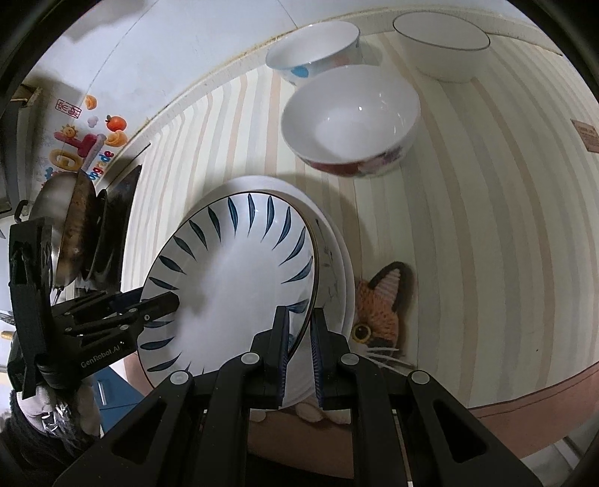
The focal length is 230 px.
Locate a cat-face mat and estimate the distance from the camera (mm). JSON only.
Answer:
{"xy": [381, 299], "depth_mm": 172}

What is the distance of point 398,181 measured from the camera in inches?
7.16

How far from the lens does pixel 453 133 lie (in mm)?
162

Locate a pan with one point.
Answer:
[75, 224]

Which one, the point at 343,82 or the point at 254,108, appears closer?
the point at 343,82

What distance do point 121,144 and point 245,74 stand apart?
0.41 meters

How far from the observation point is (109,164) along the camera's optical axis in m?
0.49

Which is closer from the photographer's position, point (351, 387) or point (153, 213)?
point (351, 387)

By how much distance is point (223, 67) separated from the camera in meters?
0.29

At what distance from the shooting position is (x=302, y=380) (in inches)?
5.65

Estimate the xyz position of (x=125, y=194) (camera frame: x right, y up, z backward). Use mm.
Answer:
(-436, 149, -449)

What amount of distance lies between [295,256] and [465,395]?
0.18 meters

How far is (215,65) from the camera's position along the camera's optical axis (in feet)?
0.95

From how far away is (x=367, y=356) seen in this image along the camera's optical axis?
6.58 inches

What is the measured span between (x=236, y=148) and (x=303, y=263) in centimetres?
21.4

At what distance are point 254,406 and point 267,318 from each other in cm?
9.6

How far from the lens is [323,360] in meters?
0.08

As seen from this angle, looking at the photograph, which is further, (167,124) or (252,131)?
(167,124)

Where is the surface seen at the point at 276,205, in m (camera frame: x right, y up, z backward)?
(-0.015, 0.033, -0.157)

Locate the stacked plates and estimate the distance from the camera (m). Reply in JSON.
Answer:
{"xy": [239, 277], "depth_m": 0.178}
